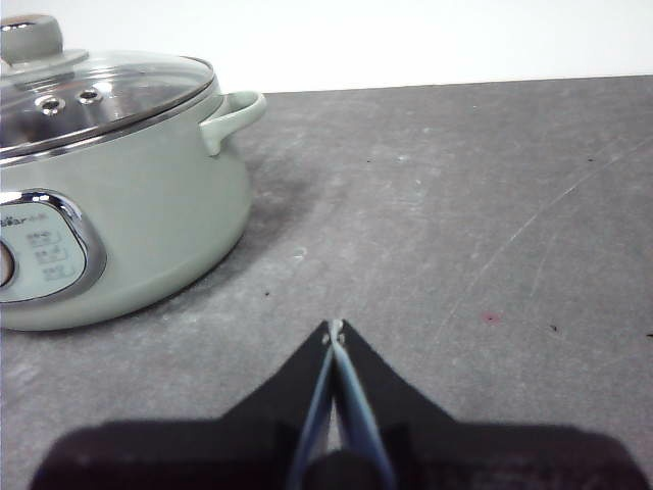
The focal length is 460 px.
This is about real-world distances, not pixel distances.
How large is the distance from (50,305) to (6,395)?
0.06 metres

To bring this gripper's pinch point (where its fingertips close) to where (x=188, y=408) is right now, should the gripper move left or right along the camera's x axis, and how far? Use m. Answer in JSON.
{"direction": "left", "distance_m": 0.084}

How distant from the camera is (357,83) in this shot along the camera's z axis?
78.2 cm

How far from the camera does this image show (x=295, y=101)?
2.489 feet

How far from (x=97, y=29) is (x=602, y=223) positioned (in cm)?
87.2

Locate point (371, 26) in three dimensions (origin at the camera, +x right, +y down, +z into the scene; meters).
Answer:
(0.059, -0.341, 0.725)

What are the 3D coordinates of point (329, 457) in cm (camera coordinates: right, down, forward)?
(-0.1, 4.7, 10.2)

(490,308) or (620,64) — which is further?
(620,64)

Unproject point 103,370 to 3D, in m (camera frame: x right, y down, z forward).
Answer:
(-0.150, 0.082, 0.300)

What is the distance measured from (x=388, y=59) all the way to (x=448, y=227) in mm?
454

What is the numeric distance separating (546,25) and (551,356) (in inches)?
22.67

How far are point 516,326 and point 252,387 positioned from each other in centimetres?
16.8

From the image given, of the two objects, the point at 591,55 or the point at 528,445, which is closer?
the point at 528,445

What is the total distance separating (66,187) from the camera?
0.870 ft

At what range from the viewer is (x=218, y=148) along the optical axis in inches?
12.92

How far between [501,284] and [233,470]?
301 mm

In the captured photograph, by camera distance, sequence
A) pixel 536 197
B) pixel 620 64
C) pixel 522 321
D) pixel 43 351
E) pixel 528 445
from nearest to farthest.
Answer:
pixel 528 445, pixel 522 321, pixel 43 351, pixel 536 197, pixel 620 64

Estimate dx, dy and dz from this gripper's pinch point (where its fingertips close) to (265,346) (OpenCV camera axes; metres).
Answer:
(-0.045, 0.042, 0.167)

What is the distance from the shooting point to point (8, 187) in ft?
0.84

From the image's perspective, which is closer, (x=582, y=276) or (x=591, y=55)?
(x=582, y=276)

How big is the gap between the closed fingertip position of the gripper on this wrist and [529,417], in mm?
158

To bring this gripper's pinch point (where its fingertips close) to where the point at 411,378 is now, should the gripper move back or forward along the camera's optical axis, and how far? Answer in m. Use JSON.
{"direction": "forward", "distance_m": 0.133}

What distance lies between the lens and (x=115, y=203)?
28.2cm

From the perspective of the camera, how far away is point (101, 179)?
0.27m

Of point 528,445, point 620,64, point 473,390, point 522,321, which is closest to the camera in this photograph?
point 528,445

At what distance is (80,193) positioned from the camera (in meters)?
0.27

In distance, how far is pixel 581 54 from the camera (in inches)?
26.44
